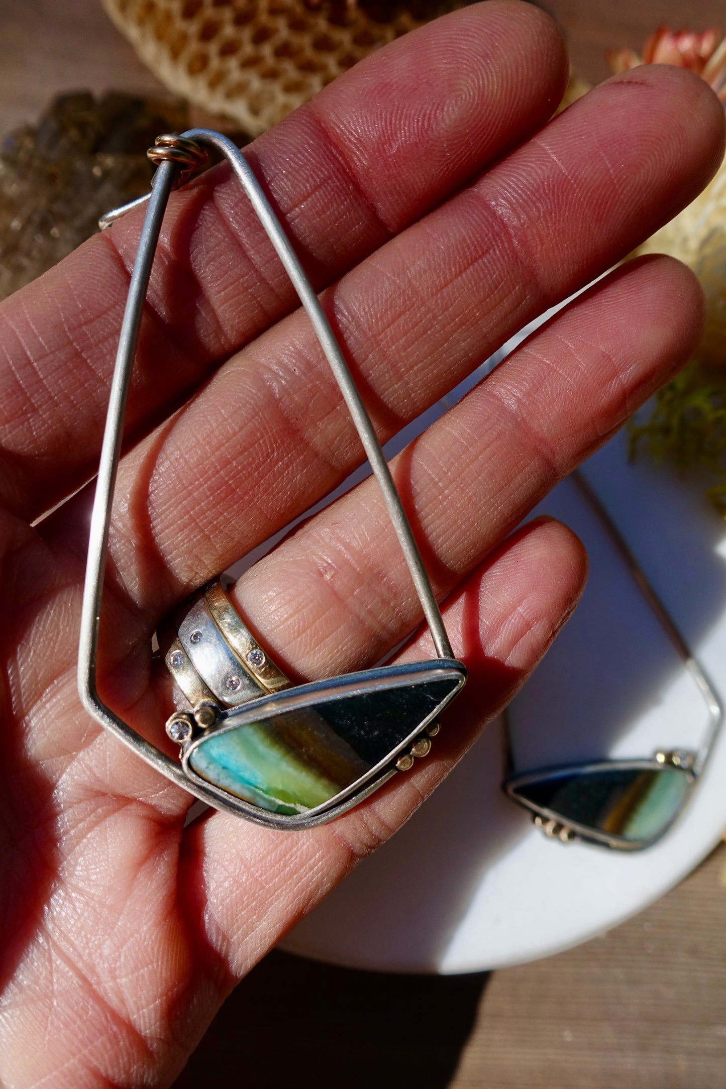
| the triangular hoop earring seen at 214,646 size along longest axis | 0.075 meters |
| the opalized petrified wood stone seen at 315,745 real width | 0.010 meters |
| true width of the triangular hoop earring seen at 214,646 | 0.038 meters |
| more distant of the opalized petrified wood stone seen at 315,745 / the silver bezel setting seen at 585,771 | the silver bezel setting |
